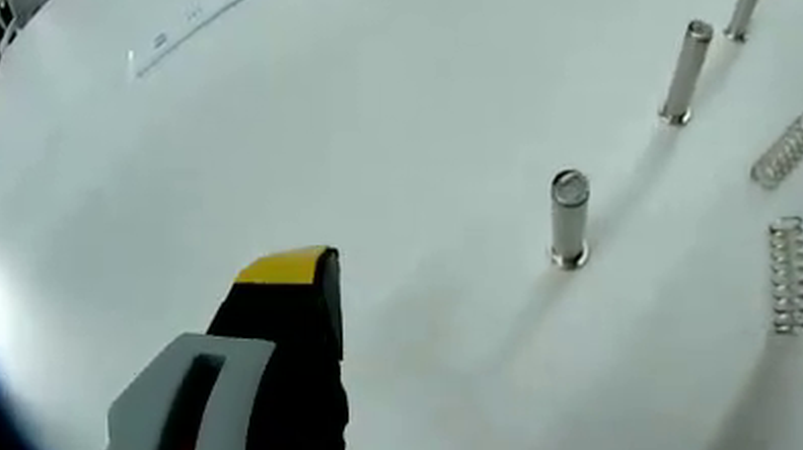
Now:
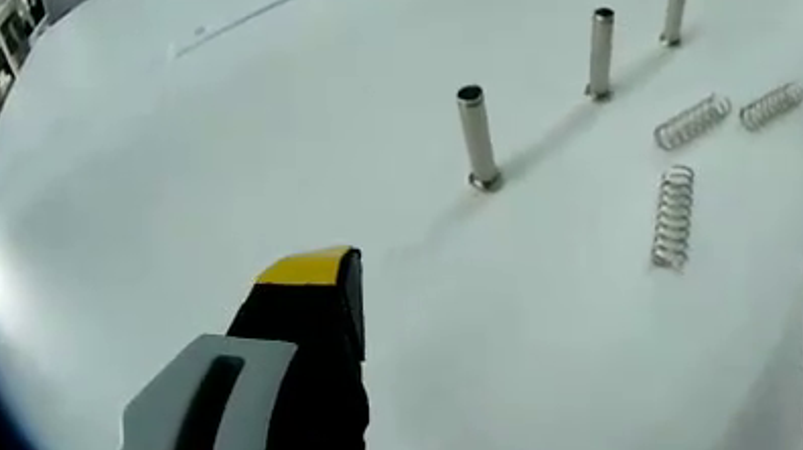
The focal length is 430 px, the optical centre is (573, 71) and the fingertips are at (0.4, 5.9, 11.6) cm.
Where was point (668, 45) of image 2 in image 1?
[733, 40]
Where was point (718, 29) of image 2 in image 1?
[781, 18]
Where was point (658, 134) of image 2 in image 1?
[756, 171]
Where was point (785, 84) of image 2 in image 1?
out of view
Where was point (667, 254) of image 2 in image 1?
[784, 321]
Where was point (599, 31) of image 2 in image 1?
[690, 50]
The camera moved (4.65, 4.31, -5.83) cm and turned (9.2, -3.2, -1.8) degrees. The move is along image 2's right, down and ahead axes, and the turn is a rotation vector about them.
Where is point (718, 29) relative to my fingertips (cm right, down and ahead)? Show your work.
Same point in image 1: (781, 18)
Lens distortion: too large to triangulate
Depth ≈ 33.3 cm
Right of the camera ≈ 11.7 cm
Down from the camera ≈ -3.4 cm
Offset = (right, down, depth) - fingertips = (11.7, -3.4, 33.3) - (0.4, 5.9, 11.6) = (11.3, -9.3, 21.7) cm
Would closing now pinch that exact spot? no
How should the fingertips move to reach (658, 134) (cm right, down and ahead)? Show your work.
Same point in image 1: (756, 171)
Lens distortion: too large to triangulate
Depth ≈ 22.7 cm
Right of the camera = (x - centre x) · depth / focal length = (658 - 573) · 22.7 / 430 = 4.5 cm
Down from the camera = (y - centre y) · depth / focal length = (134 - 71) · 22.7 / 430 = 3.3 cm
Offset = (right, down, depth) - fingertips = (4.5, 3.3, 22.7) - (0.4, 5.9, 11.6) = (4.1, -2.6, 11.1) cm
Would closing now pinch that exact spot? no
